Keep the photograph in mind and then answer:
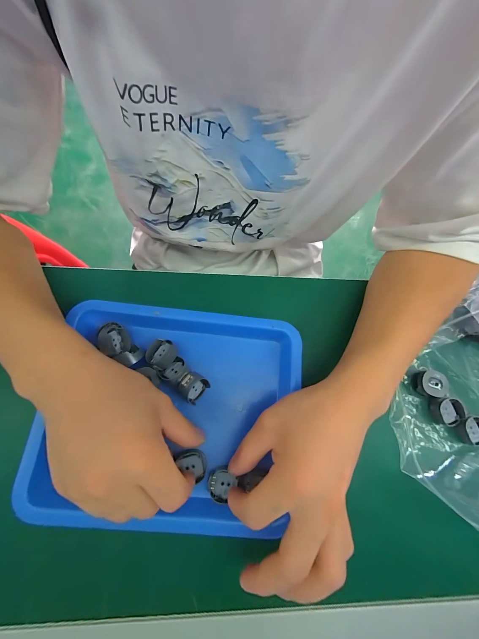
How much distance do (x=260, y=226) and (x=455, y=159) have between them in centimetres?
16.3

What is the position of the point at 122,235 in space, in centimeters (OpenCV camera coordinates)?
(-50.8, -36.5, 107.8)

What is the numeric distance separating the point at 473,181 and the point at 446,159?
28 mm

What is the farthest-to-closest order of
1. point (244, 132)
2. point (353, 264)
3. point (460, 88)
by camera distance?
1. point (353, 264)
2. point (244, 132)
3. point (460, 88)

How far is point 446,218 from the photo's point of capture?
8.78 inches

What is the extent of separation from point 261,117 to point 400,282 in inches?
7.48

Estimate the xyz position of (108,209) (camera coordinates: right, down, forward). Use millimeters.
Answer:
(-570, -480, 1080)

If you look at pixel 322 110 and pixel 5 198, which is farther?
pixel 5 198

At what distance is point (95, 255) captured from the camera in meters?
1.033

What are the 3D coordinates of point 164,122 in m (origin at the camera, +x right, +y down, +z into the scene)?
(-0.058, -0.152, 0.192)

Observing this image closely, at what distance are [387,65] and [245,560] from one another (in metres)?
0.373

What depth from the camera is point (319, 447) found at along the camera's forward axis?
0.166 meters

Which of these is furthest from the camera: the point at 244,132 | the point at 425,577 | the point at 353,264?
the point at 353,264

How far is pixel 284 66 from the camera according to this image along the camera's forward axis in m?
0.155

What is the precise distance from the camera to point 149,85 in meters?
0.170

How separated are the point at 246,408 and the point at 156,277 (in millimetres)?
176

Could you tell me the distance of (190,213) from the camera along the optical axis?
27.1cm

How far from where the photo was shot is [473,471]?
226 millimetres

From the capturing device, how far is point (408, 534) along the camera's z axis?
26.8 centimetres

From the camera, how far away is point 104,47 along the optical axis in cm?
14.9

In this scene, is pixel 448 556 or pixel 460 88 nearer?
pixel 460 88

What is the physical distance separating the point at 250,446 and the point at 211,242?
229 millimetres

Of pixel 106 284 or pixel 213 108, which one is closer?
pixel 213 108
